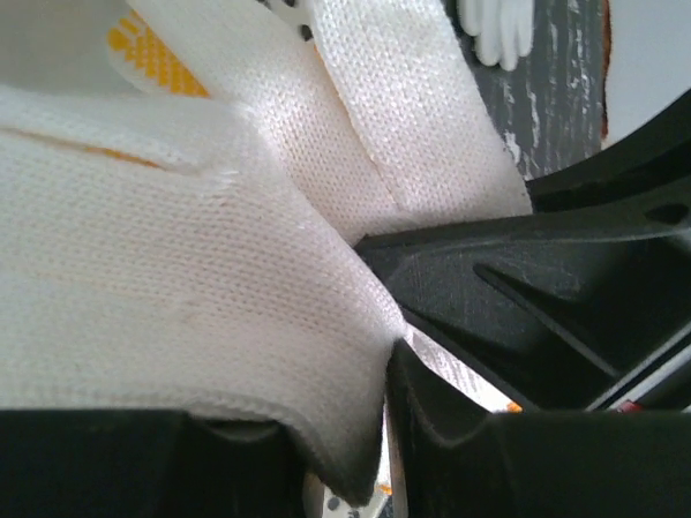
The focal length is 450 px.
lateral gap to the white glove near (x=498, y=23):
Right: 10.4 centimeters
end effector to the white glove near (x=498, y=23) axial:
29.1 centimeters
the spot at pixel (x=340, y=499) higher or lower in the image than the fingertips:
Lower
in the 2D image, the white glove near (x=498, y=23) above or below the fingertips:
Above
